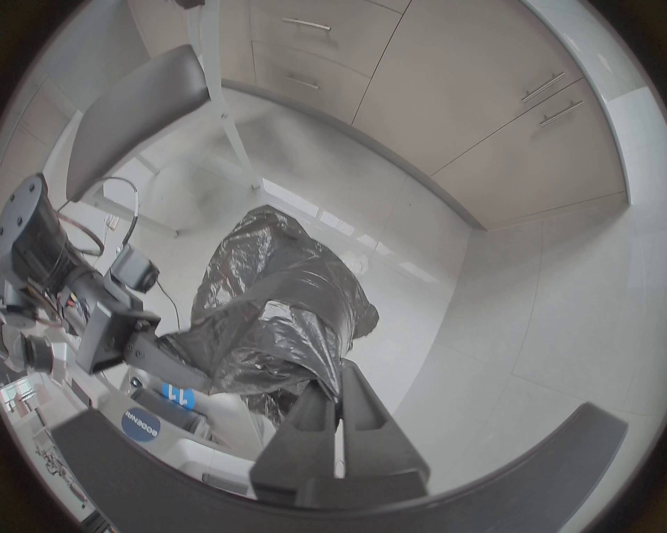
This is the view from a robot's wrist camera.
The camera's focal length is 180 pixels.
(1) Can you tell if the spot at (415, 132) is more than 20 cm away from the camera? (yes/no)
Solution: yes
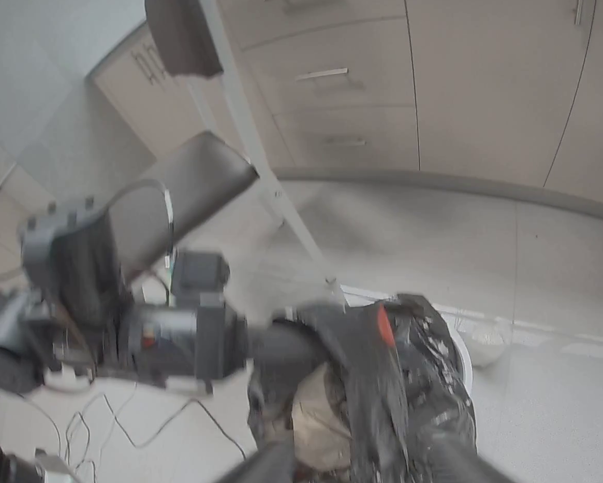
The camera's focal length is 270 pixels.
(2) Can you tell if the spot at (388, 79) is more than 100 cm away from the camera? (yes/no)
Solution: no
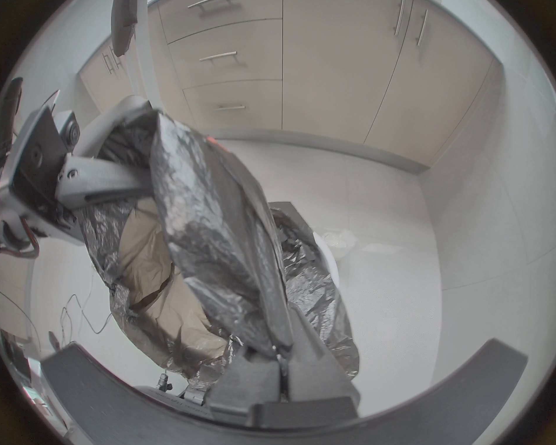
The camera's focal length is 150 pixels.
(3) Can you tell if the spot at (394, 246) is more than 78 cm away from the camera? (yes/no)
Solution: no
